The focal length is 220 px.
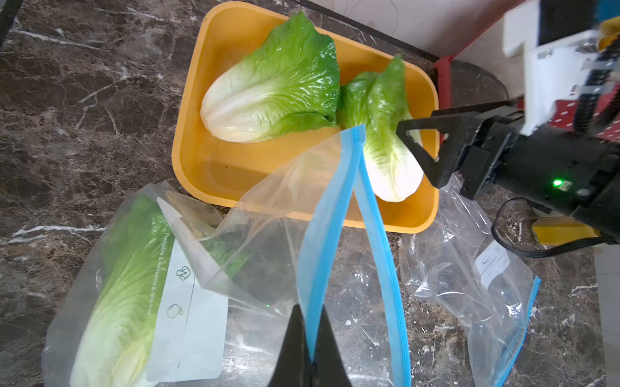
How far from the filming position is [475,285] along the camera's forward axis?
0.377 meters

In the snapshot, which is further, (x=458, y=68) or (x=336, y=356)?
(x=458, y=68)

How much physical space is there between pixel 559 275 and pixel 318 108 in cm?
62.0

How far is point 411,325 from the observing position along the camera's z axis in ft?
1.166

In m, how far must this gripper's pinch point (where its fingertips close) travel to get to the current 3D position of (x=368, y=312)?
0.289

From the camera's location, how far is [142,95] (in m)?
0.298

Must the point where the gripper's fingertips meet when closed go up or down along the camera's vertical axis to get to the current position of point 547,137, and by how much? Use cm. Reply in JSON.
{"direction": "up", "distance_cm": 9.2}

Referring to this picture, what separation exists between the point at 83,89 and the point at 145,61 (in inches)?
3.26

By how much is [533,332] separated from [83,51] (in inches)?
34.12

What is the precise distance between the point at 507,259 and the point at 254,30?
54.6 cm

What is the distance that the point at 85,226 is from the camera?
26.0 centimetres

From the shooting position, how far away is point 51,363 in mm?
232

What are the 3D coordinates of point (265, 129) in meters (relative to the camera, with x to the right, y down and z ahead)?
(-0.053, -0.076, 0.276)

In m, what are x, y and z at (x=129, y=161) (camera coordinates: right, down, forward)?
(-0.232, -0.039, 0.283)

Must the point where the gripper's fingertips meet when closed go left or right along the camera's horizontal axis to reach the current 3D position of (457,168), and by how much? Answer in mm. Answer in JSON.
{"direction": "right", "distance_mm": 139}

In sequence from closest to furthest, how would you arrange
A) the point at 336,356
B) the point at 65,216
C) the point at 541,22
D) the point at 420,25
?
the point at 336,356, the point at 541,22, the point at 65,216, the point at 420,25

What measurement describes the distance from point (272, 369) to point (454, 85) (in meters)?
0.530

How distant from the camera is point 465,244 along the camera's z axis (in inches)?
14.82

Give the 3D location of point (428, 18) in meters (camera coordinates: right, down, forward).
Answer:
(0.236, -0.320, 0.423)

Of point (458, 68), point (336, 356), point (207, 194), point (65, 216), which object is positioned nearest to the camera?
point (336, 356)

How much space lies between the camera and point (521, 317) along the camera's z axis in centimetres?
40.6

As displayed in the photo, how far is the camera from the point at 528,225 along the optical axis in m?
0.462

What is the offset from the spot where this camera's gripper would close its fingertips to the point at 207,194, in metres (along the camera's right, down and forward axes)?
(-0.108, -0.049, 0.140)

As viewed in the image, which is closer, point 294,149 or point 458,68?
point 294,149

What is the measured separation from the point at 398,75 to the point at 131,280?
386 millimetres

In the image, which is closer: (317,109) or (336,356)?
(336,356)

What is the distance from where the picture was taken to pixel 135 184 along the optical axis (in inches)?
11.05
